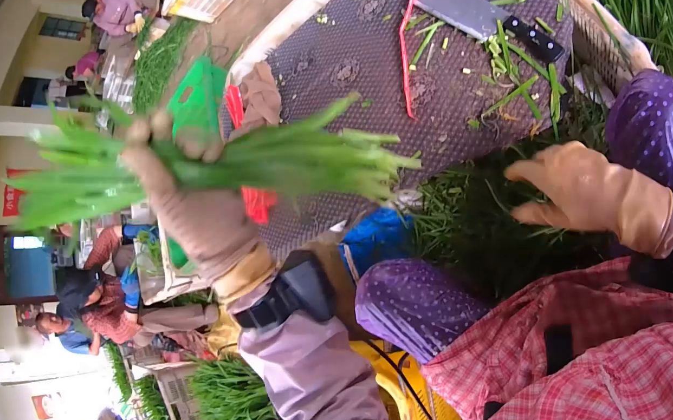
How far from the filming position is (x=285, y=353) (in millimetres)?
282

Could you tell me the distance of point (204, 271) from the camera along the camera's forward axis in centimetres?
26.9

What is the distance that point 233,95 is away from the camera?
76.1cm

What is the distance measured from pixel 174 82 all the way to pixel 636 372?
266.9cm

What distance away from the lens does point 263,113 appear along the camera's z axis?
66.1 cm

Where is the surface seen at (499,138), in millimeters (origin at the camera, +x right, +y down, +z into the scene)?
(219, -100, 408)

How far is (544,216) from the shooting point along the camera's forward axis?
0.953 feet

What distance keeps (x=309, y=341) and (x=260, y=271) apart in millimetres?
80

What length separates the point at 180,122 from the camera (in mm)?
1257

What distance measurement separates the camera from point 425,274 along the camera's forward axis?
0.490 m

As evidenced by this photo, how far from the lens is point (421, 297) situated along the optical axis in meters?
0.453

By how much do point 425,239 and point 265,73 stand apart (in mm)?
564

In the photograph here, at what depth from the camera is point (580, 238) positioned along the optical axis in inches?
17.59

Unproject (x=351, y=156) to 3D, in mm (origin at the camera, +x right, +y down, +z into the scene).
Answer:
(14, -51, 316)

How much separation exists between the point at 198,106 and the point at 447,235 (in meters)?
1.105

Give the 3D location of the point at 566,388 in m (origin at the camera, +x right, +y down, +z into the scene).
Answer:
(0.155, 0.122, 0.163)
